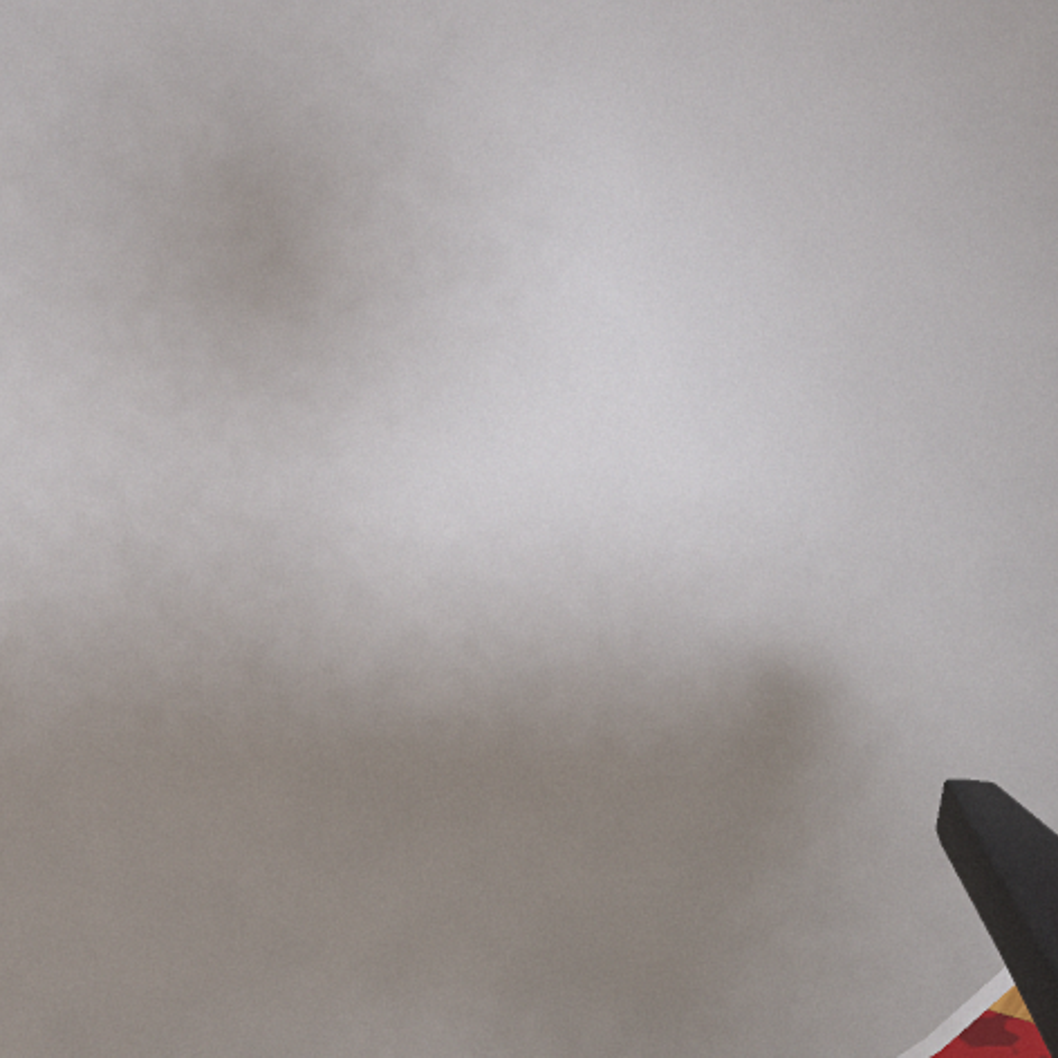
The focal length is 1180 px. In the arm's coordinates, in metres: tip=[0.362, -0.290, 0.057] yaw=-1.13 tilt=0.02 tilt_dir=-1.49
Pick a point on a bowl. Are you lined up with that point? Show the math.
Bowl: at (503, 503)
Where the gripper would land: (445, 587)
Gap right in the picture ≈ 0.008 m
Gap up in the picture ≈ 0.013 m
Picture right, in the arm's axes = (cos(yaw), sin(yaw)) = (cos(-1.13), sin(-1.13)) = (0.427, -0.904)
Picture up, in the arm's axes = (-sin(yaw), cos(yaw)) = (0.904, 0.427)
Move = gap right · picture right + gap up · picture up = 0.008 · (0.427, -0.904) + 0.013 · (0.904, 0.427) = (0.015, -0.002) m
New position = tip + move = (0.362, -0.290) + (0.015, -0.002) = (0.377, -0.292) m
Length of the move = √(0.015² + (-0.002)²) = 0.015 m
Lined up (within 0.02 m)? 0.015 < 0.02, so yes
